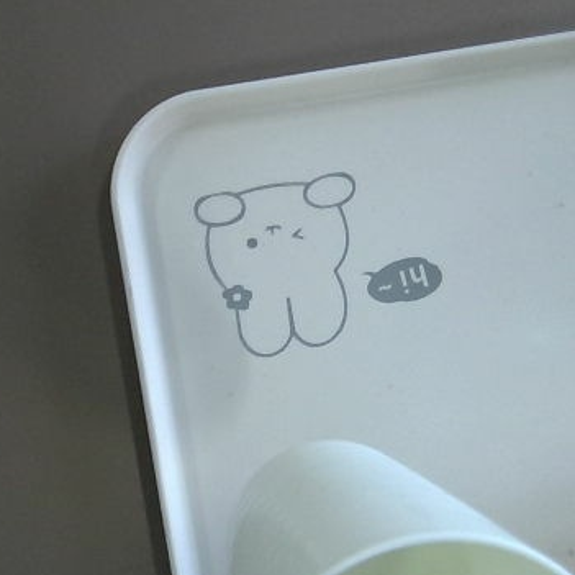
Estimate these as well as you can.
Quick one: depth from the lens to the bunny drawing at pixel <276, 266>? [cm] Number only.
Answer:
28.3
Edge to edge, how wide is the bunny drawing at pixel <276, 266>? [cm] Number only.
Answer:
5.0
